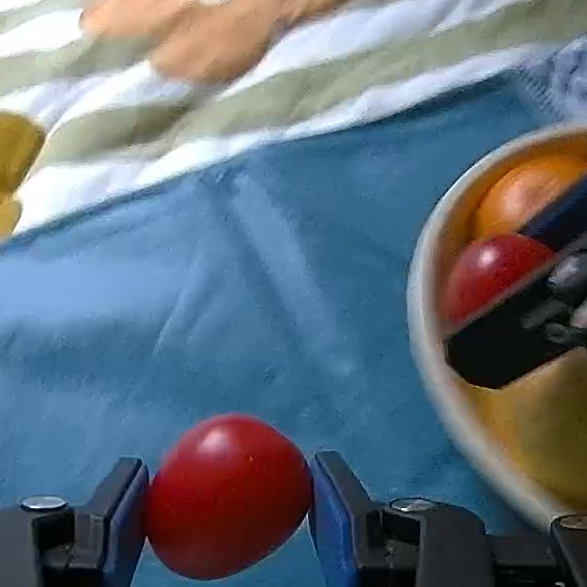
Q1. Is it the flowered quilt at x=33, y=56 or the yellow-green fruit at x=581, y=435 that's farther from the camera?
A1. the flowered quilt

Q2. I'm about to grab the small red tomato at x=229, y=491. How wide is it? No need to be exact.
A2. approx. 3cm

